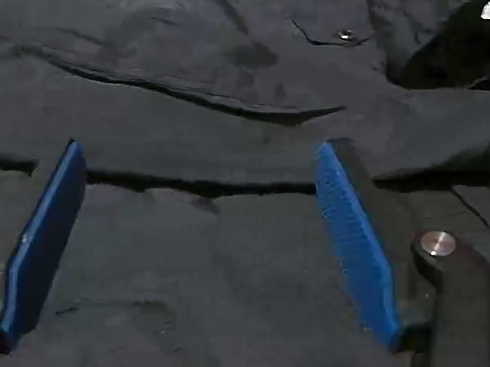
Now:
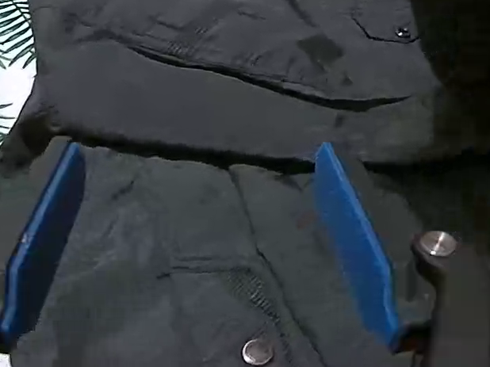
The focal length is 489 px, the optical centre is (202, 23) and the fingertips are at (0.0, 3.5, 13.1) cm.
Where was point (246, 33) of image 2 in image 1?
[171, 44]
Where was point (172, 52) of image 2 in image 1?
[92, 67]
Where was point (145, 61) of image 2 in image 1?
[66, 77]
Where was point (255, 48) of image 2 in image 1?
[181, 60]
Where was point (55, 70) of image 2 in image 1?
out of view
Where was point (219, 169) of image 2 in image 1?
[134, 193]
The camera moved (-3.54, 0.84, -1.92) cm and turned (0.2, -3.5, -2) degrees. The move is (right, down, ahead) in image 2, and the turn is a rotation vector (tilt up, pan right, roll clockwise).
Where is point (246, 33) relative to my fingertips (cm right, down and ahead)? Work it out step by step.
In image 1: (171, 44)
Lens distortion: small
Without the rotation = (171, 44) rotated by (-0.2, 3.5, 2) degrees = (200, 45)
Shift in x = 200 - 246 = -46 px
Pixels from centre = 200 - 202 = -2 px
Depth = (focal length * move right - pixels from centre * move ahead) / shift = (489 * (-3.54) - (-2) * (-1.92)) / (-46) = (-1731.06 - 3.84) / (-46) = -1734.9 / (-46) = 37.7 cm
Right of the camera = (x - centre x) * depth / focal length = (246 - 202) * 37.7 / 489 = 3.4 cm
Down from the camera = (y - centre y) * depth / focal length = (33 - 23) * 37.7 / 489 = 0.8 cm
From the fingertips = (right, down, depth) - fingertips = (3.4, 0.8, 37.7) - (0.0, 3.5, 13.1) = (3.4, -2.7, 24.6) cm
Between the fingers? no
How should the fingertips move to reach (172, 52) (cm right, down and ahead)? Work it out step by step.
In image 1: (92, 67)
Lens distortion: small
Without the rotation = (92, 67) rotated by (-0.2, 3.5, 2) degrees = (121, 65)
Shift in x = 121 - 172 = -51 px
Pixels from centre = 121 - 202 = -81 px
Depth = (focal length * move right - pixels from centre * move ahead) / shift = (489 * (-3.54) - (-81) * (-1.92)) / (-51) = (-1731.06 - 155.52) / (-51) = -1886.58 / (-51) = 37.0 cm
Right of the camera = (x - centre x) * depth / focal length = (172 - 202) * 37.0 / 489 = -2.3 cm
Down from the camera = (y - centre y) * depth / focal length = (52 - 23) * 37.0 / 489 = 2.2 cm
From the fingertips = (right, down, depth) - fingertips = (-2.3, 2.2, 37.0) - (0.0, 3.5, 13.1) = (-2.3, -1.3, 23.9) cm
Between the fingers? no
